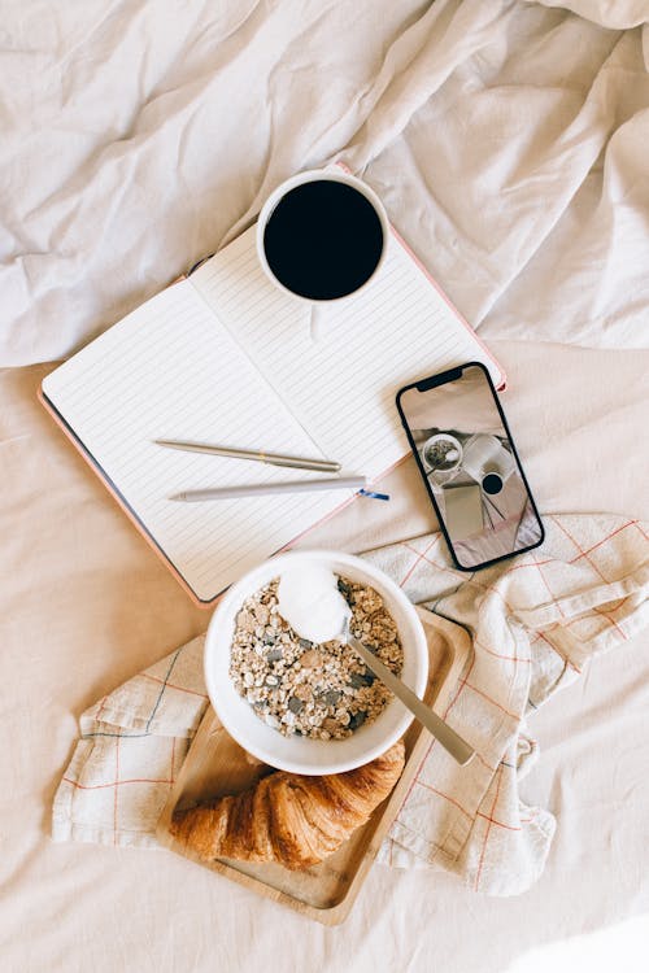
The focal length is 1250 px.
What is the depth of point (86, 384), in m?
0.918
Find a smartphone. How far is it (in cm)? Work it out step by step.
Position in the image: (470, 466)
Endpoints: (436, 375), (501, 559)
Span in pixels = √((501 - 436)² + (559 - 375)²) = 195 px
True span ≈ 14.7 cm
Depth = focal length × true span / span in pixels = 1250 × 14.7 / 195 = 94.2 cm
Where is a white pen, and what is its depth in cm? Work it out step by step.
Position in the image: (275, 489)
Endpoints: (169, 497), (366, 481)
Span in pixels = √((366 - 169)² + (497 - 481)²) = 198 px
True span ≈ 14.5 cm
Depth = focal length × true span / span in pixels = 1250 × 14.5 / 198 = 91.5 cm
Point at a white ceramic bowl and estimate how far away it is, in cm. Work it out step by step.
Position in the image: (303, 745)
Endpoints: (243, 745), (396, 587)
Span in pixels = √((396 - 243)² + (745 - 587)²) = 220 px
True span ≈ 15.2 cm
Depth = focal length × true span / span in pixels = 1250 × 15.2 / 220 = 86.4 cm
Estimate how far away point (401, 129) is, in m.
0.927
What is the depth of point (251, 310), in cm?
93.0
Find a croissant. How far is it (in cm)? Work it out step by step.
Position in the image: (290, 814)
Endpoints: (181, 842), (393, 785)
Span in pixels = √((393 - 181)² + (842 - 785)²) = 220 px
True span ≈ 15.3 cm
Depth = focal length × true span / span in pixels = 1250 × 15.3 / 220 = 86.9 cm
